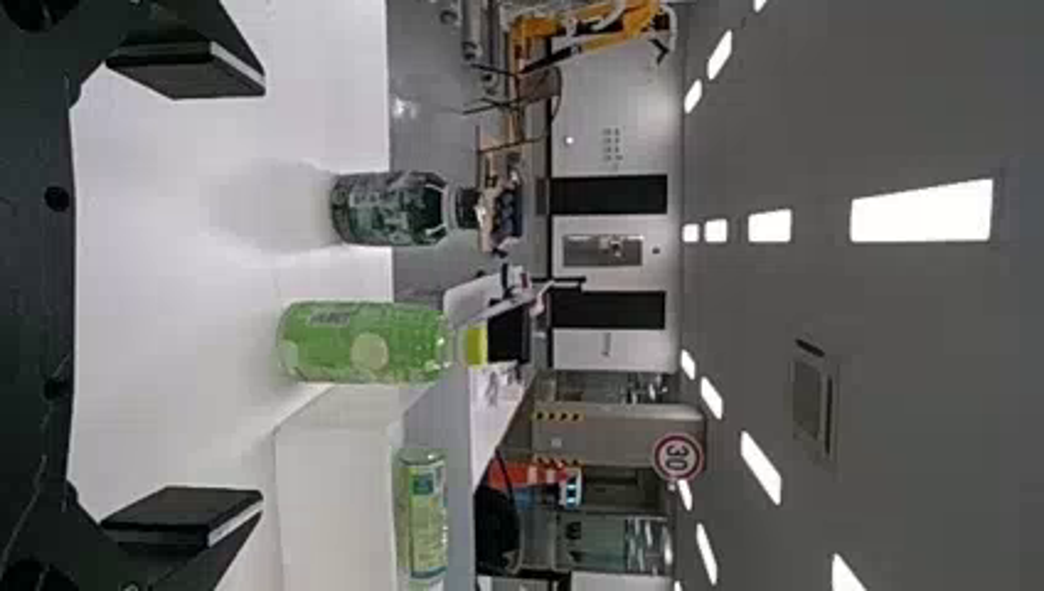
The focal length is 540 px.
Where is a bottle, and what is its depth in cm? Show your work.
Location: (397, 208)
Edge pixels: (331, 208), (473, 208)
Apparent size = 473 - 331 = 142 px
Physical size ≈ 12.4 cm
Depth = focal length × physical size / apparent size = 540 × 12.4 / 142 = 47.2 cm
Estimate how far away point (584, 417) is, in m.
8.57
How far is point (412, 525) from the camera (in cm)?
60.6
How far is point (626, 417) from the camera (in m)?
8.50
